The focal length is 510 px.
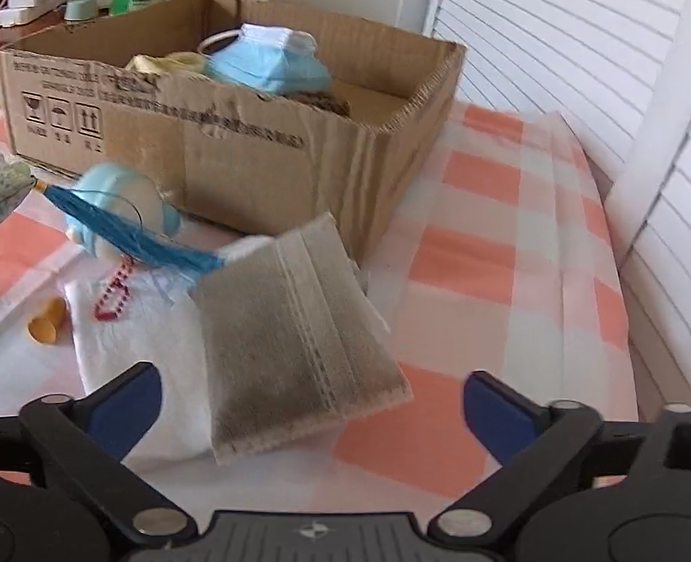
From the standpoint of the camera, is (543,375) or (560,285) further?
(560,285)

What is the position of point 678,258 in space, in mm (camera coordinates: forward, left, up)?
(311, -237, 13)

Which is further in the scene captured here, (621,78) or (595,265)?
(621,78)

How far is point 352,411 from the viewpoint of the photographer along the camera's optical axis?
162 mm

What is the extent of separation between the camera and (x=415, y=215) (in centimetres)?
30.8

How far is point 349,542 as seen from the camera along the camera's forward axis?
0.054 m

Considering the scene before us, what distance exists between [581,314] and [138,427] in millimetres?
231

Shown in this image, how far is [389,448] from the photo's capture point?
184 millimetres

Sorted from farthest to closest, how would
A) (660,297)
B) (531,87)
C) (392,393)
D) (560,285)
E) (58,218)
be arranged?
(531,87) > (660,297) > (560,285) > (58,218) > (392,393)

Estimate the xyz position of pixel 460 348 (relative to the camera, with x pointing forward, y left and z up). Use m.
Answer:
(0.229, -0.052, -0.030)

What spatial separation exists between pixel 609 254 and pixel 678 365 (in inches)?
3.73

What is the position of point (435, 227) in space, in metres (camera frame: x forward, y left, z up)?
(0.301, -0.053, 0.031)

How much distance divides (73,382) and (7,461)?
11.8cm

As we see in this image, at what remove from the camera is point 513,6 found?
629 millimetres

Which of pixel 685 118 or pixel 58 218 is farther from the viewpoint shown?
pixel 685 118

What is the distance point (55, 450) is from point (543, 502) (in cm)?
7.2

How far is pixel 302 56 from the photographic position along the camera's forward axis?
0.348 m

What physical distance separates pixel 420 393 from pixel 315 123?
120mm

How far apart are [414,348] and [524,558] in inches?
6.91

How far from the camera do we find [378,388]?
162 mm

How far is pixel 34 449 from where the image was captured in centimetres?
7.1

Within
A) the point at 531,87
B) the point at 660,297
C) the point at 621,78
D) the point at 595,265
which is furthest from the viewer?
the point at 531,87

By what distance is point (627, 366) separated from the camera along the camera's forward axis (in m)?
0.240
